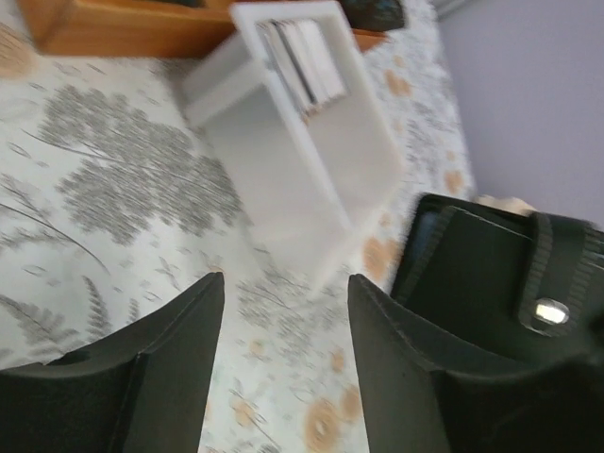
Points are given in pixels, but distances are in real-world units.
The direct distance between the point at (248, 31) and the point at (323, 117) works out to 13.2 cm.
In the comparison between the point at (567, 280) and the point at (248, 31), the closer to the camera is the point at (567, 280).
Seen from the camera, the point at (433, 75) lies further off than the point at (323, 117) by about 33.9 cm.
The photo places the point at (438, 385) at a depth of 6.2 cm.
Of the two, the point at (247, 252) and the point at (555, 36), the one nearest the camera is the point at (247, 252).
